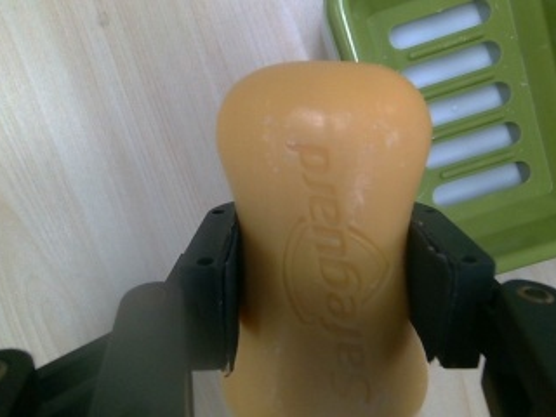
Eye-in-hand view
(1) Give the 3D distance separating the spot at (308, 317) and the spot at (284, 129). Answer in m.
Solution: 0.037 m.
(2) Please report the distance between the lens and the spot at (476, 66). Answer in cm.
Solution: 15.8 cm.
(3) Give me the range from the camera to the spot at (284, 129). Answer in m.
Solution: 0.068 m.
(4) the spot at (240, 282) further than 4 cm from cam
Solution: Yes.
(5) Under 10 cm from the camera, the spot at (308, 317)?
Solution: Yes.
